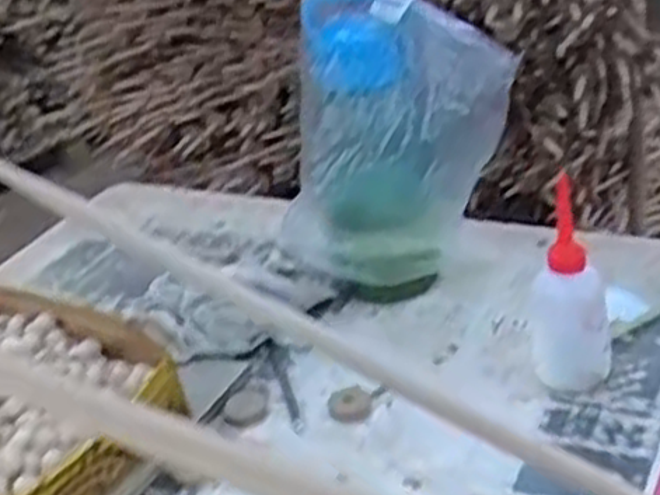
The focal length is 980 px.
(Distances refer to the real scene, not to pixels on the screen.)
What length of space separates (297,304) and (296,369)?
0.255 feet

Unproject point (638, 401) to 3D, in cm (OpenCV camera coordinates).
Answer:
(23.9, 12.0, 75.4)

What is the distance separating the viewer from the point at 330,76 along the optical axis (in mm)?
838

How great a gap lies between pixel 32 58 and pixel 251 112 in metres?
1.360

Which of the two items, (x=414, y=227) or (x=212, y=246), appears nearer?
(x=414, y=227)

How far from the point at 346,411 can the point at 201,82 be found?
92.0cm

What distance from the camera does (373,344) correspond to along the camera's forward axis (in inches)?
34.09

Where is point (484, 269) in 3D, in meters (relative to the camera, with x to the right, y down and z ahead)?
(0.150, 0.022, 0.954)

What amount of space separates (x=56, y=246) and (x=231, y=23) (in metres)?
0.550

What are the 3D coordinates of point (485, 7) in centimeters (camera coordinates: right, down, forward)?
(20.7, -31.8, 130.4)

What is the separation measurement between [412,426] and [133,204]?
569 mm

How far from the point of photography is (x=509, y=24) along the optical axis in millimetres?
1283

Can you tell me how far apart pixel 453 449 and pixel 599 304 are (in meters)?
0.156

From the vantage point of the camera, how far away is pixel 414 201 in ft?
2.780

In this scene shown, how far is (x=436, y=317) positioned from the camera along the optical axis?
895 mm

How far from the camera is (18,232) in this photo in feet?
8.325

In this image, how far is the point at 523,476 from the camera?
69.4 cm

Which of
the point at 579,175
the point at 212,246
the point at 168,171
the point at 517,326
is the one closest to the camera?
the point at 517,326

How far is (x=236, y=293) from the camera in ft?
2.925

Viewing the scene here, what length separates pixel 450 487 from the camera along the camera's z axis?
27.88 inches

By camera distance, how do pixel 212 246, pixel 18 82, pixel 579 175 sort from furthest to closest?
pixel 18 82 > pixel 579 175 > pixel 212 246

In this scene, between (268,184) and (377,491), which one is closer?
(377,491)

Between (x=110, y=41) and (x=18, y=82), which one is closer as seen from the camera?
(x=110, y=41)
